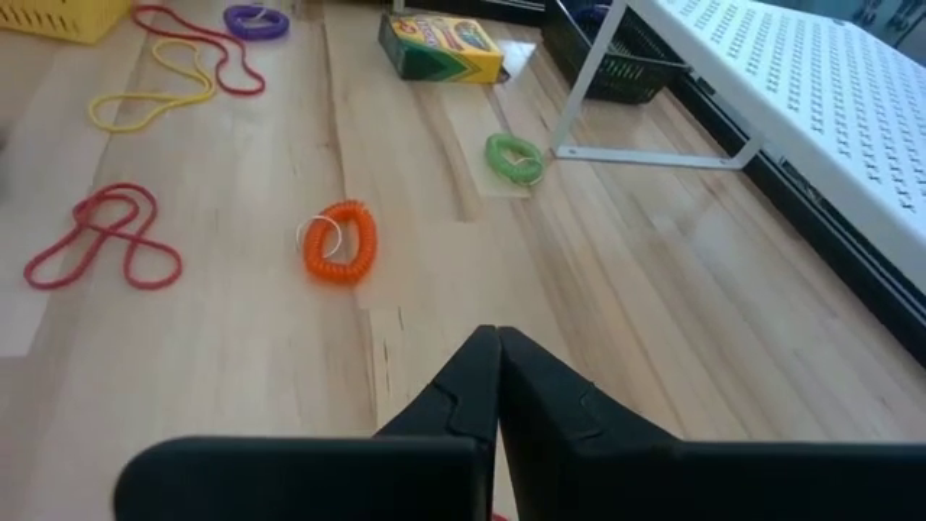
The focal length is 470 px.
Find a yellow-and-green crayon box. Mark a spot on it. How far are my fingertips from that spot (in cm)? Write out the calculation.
Where the fingertips would meet: pixel (504, 342), depth ≈ 10.9 cm
Yellow-and-green crayon box: pixel (442, 49), depth ≈ 40.6 cm
Forward = object depth - fingertip depth = 40.6 - 10.9 = 29.7 cm
Right of the fingertips ≈ -2.5 cm
Down from the fingertips ≈ -20.3 cm
Total distance = √(forward² + right² + down²) = √(29.7² + (-2.5)² + (-20.3)²) = 36.1 cm
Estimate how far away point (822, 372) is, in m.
0.302
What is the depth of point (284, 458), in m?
0.034
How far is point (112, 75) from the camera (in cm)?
32.0
